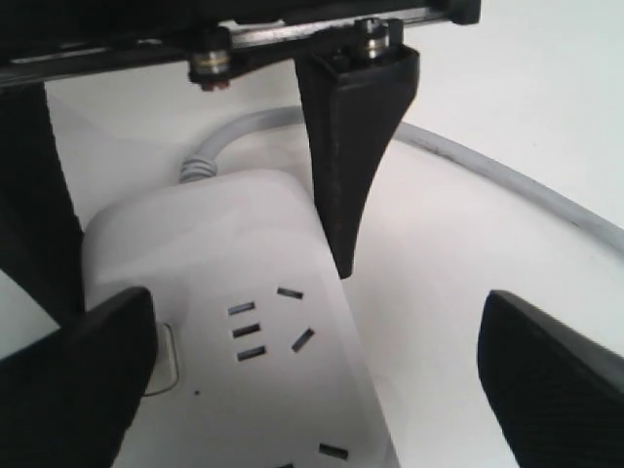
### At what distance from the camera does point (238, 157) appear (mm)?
About 188 millimetres

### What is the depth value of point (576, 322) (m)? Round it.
About 0.17 metres

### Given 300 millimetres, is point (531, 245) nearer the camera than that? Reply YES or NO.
YES

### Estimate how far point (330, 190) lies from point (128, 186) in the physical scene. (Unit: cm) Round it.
About 9 centimetres

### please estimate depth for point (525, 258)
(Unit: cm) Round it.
About 18 centimetres

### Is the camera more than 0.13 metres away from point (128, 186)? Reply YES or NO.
YES

